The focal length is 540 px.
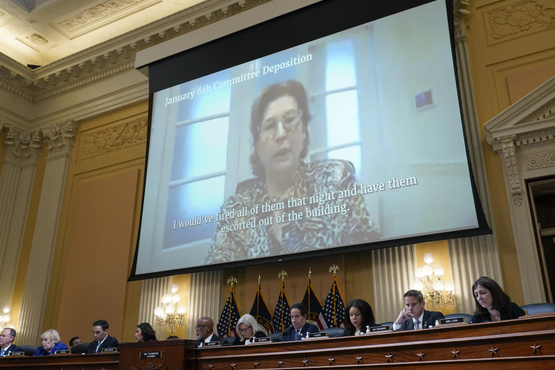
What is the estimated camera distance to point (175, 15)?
9218 mm

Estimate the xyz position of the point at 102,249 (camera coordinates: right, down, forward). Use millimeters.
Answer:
(-2800, 1027, 8713)

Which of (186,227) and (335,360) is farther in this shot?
(186,227)

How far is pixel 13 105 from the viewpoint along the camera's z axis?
10424 millimetres

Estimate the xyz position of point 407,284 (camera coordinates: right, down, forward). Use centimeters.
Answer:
(143, 109, 600)

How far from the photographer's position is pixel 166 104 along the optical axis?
8281 mm

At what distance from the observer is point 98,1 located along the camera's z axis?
9.59m

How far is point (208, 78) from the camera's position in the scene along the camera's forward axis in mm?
8039

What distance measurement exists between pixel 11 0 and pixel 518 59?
27.3 feet

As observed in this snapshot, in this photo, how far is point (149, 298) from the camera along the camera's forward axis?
7857mm

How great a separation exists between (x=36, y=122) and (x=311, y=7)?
6.16m

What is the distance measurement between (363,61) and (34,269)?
649cm

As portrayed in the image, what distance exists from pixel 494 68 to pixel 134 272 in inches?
212

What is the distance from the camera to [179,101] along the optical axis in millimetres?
8156

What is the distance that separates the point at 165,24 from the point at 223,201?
3905 mm

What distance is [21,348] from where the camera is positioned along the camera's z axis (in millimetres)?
6511

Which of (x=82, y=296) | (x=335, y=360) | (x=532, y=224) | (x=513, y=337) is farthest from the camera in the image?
(x=82, y=296)

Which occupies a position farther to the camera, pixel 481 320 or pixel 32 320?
pixel 32 320

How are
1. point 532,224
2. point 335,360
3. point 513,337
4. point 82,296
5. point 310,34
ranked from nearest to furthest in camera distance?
point 513,337
point 335,360
point 532,224
point 310,34
point 82,296

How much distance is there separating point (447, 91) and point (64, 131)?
7.10 metres

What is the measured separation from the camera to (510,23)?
263 inches

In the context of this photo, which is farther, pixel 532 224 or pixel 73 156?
pixel 73 156

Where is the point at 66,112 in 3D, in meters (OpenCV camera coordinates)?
(-4.01, -1.37, 10.31)
